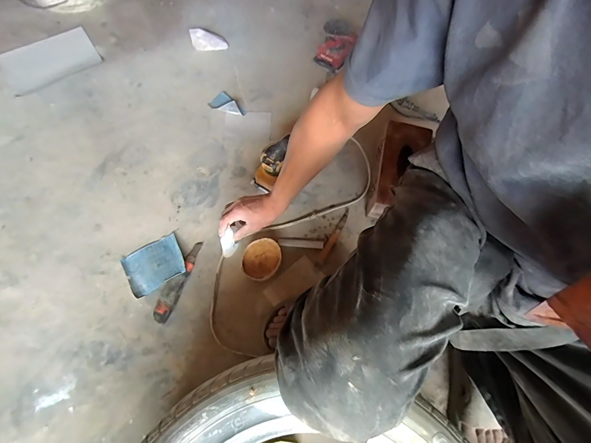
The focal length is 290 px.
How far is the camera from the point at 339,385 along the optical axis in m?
0.196

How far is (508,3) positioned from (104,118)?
99.5 cm

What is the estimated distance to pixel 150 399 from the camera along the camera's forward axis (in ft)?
1.948

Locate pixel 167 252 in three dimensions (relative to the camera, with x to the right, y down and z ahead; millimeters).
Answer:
(-311, 75, 711)

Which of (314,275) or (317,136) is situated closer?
(317,136)

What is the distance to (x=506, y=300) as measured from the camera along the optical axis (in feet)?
1.090

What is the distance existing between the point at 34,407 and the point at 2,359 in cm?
12.7

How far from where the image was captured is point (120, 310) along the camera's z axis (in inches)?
26.06

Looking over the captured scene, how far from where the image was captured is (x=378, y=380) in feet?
0.651

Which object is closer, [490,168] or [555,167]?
[555,167]

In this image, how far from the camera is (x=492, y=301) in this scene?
0.367 metres

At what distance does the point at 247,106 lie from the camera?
91.6cm

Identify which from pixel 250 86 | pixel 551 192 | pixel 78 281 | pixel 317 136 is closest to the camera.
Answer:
pixel 551 192

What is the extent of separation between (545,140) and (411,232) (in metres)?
0.127

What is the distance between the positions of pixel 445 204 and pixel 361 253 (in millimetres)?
127

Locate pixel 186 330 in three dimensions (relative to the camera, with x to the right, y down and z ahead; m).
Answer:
(-0.244, 0.243, 0.650)

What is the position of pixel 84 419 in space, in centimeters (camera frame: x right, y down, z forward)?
(-41.8, 39.3, 57.8)

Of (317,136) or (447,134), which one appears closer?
(447,134)

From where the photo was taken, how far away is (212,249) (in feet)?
2.374

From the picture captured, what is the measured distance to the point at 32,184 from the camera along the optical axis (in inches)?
30.60

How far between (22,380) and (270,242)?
0.589 meters

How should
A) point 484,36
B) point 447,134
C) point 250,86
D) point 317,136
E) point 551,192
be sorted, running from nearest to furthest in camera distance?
point 484,36, point 551,192, point 447,134, point 317,136, point 250,86

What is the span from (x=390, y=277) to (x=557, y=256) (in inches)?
6.60
